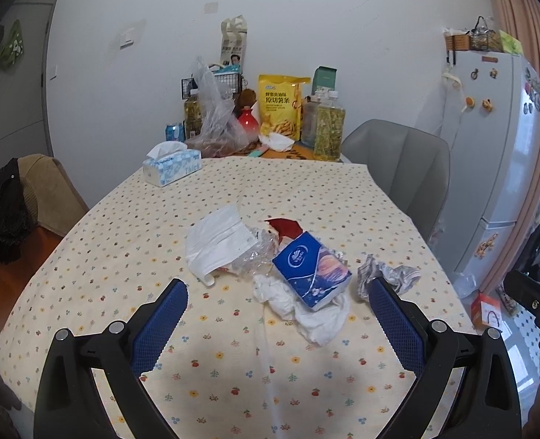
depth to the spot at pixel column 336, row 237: 0.347 meters
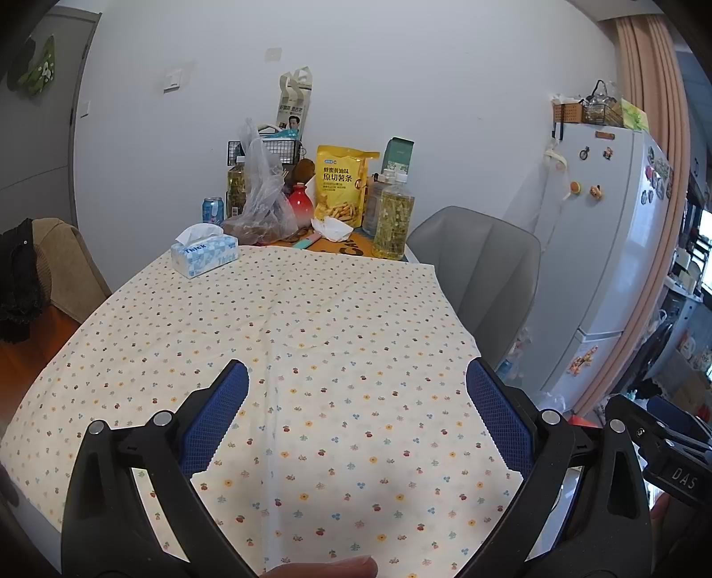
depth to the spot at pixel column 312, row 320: 0.434 meters
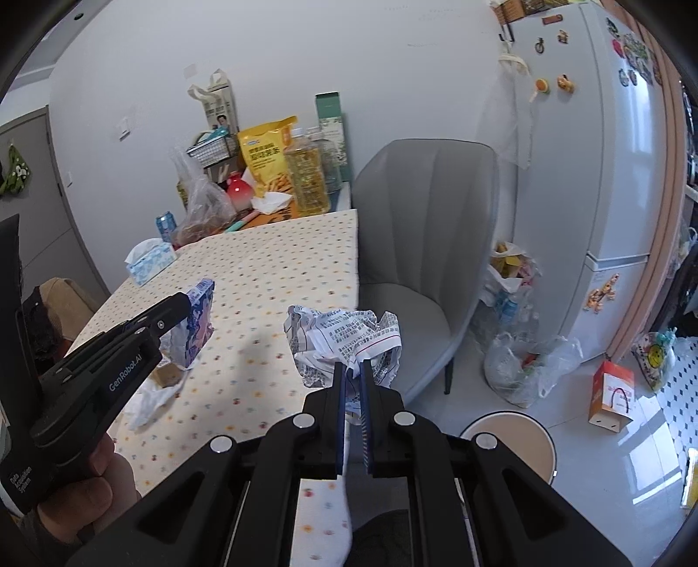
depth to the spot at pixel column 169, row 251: 0.582 meters
